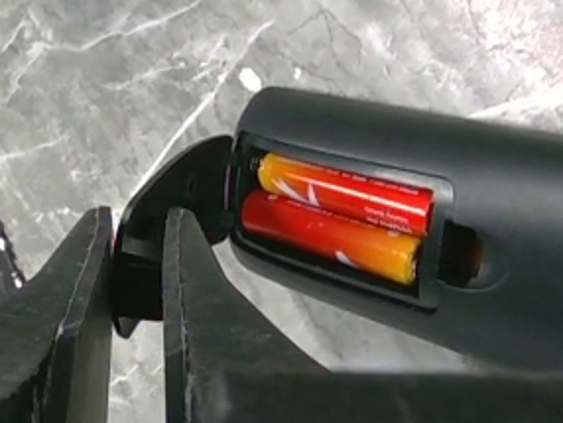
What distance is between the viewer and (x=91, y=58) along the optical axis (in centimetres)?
24.3

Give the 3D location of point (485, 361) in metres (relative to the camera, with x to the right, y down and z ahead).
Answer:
(0.039, 0.029, 0.160)

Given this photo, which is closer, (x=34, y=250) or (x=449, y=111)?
(x=449, y=111)

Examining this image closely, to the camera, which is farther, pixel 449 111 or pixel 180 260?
pixel 449 111

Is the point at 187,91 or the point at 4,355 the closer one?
the point at 4,355

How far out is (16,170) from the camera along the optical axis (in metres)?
0.28

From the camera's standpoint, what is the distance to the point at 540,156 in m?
0.15

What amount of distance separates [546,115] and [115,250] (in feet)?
0.29

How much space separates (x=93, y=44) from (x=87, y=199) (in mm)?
52

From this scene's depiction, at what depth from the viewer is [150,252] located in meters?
0.14

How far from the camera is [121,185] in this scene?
0.798 feet

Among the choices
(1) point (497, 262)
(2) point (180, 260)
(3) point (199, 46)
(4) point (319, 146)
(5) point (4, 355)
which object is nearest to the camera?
(5) point (4, 355)

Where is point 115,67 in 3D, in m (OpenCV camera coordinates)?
(-0.052, -0.045, 0.237)

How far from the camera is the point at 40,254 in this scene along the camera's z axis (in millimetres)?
277

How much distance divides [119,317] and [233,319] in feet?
0.15

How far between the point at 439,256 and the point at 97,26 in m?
0.14

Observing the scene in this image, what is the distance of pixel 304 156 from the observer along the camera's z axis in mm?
171

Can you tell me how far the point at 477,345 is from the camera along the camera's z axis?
0.16 metres

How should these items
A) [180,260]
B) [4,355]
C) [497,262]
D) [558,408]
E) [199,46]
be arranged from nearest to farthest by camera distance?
[558,408]
[4,355]
[180,260]
[497,262]
[199,46]

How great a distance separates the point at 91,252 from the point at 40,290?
0.65 inches

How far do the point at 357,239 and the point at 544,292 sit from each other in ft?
0.12

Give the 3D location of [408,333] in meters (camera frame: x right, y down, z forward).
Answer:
(0.026, 0.025, 0.170)

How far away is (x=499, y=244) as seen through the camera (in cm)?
14.9
